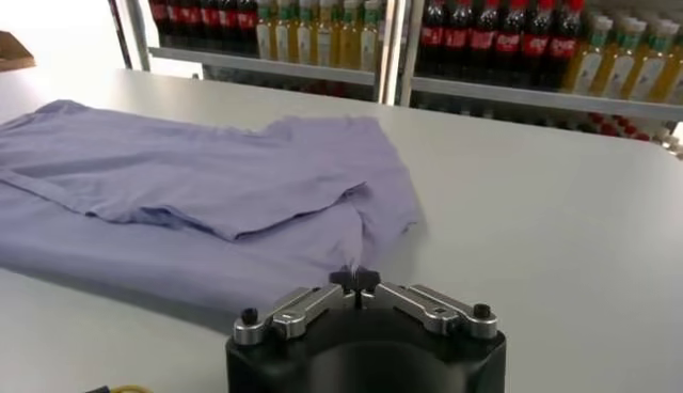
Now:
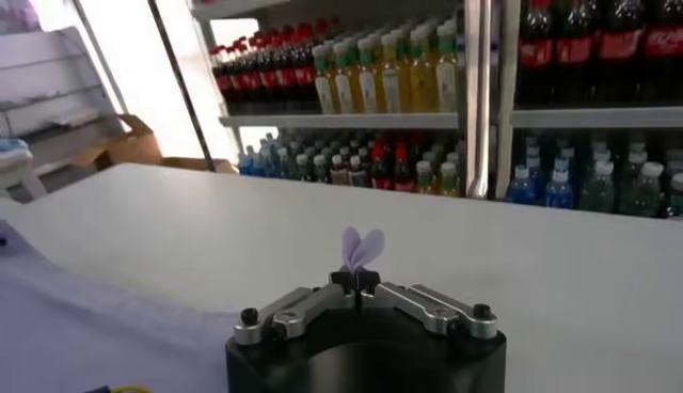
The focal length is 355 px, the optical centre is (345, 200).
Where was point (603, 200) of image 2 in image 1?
hidden
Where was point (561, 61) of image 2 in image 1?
[447, 44]
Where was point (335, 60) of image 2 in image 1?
[277, 11]
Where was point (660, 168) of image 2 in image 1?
hidden
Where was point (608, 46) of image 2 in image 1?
[475, 39]
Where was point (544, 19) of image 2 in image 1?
[439, 12]
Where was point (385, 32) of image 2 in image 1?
out of view
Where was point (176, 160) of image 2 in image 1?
hidden
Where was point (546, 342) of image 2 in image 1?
[425, 147]
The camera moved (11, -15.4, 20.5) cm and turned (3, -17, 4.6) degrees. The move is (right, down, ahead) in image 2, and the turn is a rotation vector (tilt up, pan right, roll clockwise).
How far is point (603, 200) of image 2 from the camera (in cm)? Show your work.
Match in image 1: hidden, so can't triangulate
Depth ≈ 77.3 cm
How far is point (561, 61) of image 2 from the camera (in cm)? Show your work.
Match in image 1: (447, 44)
Lens distortion: small
Without the rotation = (447, 44) rotated by (-3, 17, -4.6) degrees = (557, 33)
Shift in y = 33 − 61 = -28 px
Pixels from centre = 33 − 200 = -167 px
Depth = (focal length × move down − pixels from centre × move ahead) / shift = (355 × (-15.4) − (-167) × 20.5) / (-28) = (-5467 − (-3423.5)) / (-28) = -2043.5 / (-28) = 73.0 cm
